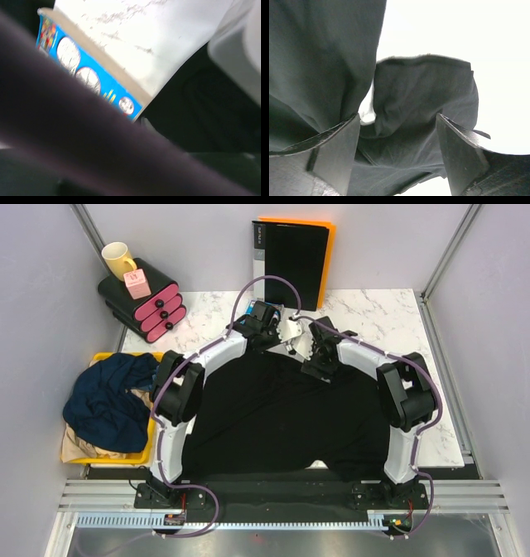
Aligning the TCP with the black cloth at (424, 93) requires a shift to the right.
